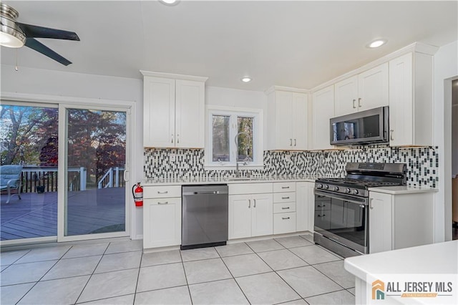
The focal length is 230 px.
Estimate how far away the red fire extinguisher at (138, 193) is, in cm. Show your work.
Edge pixels: (137, 182), (137, 207)
Real size ≈ 35.1 cm
Apparent size = 207 - 182 = 25 px
Distance = focal length × real size / apparent size = 230 × 35.1 / 25 = 322.9 cm
